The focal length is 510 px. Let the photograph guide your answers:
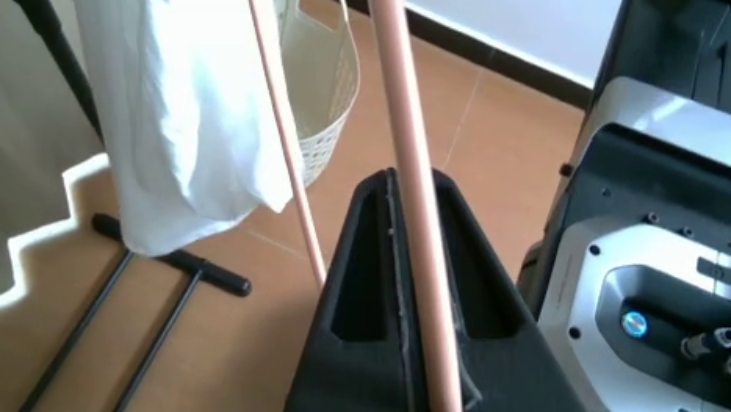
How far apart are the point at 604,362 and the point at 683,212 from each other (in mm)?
146

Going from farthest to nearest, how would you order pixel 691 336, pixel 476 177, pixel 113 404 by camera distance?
pixel 476 177 > pixel 113 404 > pixel 691 336

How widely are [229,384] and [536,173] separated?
99.2 centimetres

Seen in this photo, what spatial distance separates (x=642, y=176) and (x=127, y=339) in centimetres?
105.9

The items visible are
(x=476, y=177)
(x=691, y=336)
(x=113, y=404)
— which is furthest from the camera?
(x=476, y=177)

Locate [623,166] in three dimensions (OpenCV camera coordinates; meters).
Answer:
(0.200, -0.030, 0.393)

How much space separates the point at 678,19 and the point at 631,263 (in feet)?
0.764

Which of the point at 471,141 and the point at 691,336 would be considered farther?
the point at 471,141

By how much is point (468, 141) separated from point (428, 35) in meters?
0.377

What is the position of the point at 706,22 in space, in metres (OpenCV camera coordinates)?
(0.295, -0.159, 0.436)

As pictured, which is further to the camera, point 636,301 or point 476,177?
point 476,177

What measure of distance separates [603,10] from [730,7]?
98.3 cm

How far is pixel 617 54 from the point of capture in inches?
16.52

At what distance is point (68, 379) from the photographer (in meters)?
1.046

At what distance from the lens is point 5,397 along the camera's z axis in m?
1.014

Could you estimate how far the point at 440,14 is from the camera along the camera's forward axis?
4.983ft

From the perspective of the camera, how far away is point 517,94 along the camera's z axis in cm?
157.8

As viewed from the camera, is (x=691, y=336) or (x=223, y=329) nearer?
(x=691, y=336)

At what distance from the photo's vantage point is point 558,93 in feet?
5.160

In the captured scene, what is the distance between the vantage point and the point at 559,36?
143.0 centimetres

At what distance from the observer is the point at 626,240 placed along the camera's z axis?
365 millimetres

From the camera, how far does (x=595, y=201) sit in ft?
1.279

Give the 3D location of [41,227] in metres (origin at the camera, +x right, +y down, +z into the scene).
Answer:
(-0.741, 0.050, 1.156)
